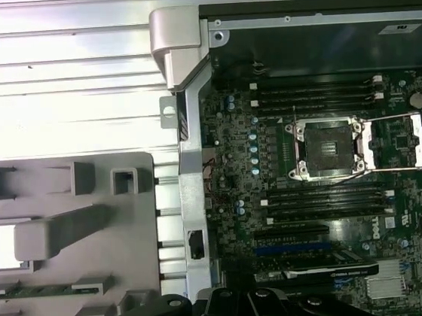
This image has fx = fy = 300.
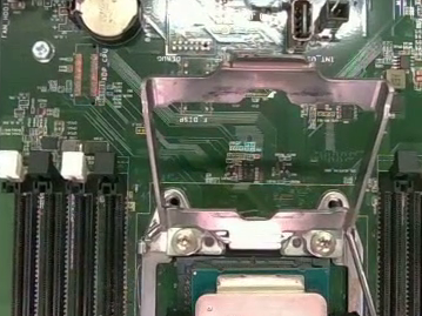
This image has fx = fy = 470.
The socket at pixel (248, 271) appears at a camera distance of 15.3 cm.
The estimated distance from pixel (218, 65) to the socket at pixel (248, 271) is 7.2 cm.
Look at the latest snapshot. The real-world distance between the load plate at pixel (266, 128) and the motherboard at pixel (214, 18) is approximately 4.3 cm.
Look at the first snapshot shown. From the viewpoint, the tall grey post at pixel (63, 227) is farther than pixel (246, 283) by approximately 12.9 cm.
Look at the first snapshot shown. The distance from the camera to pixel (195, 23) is 21.1 cm.
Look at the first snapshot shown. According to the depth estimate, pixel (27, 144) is 37.9 cm from the camera.
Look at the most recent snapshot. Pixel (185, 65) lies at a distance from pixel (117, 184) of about 4.8 cm.
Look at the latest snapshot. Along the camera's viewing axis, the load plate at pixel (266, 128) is 16.3 cm out.
